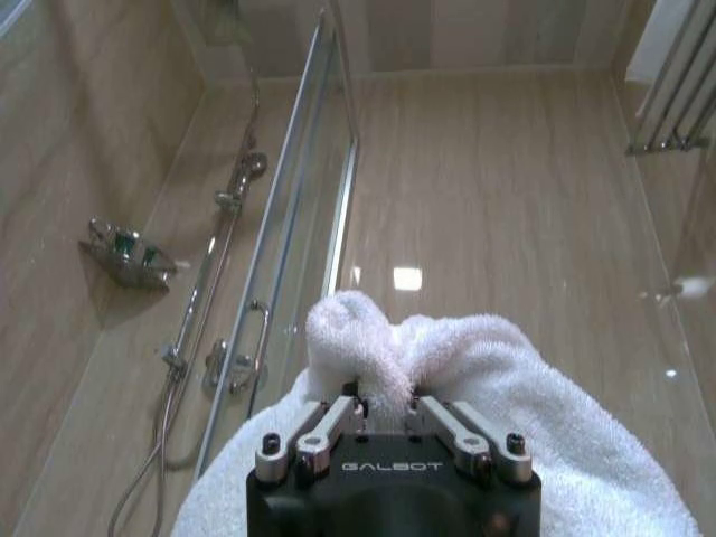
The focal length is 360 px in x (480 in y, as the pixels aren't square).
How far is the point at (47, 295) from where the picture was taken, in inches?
About 45.5 in.
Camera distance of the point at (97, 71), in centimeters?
About 131.0 cm.
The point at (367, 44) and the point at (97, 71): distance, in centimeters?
About 107.1 cm.
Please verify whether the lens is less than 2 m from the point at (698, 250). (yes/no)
Yes.
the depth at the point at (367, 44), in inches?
About 65.3 in.
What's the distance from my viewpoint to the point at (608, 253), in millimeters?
About 1249 mm.
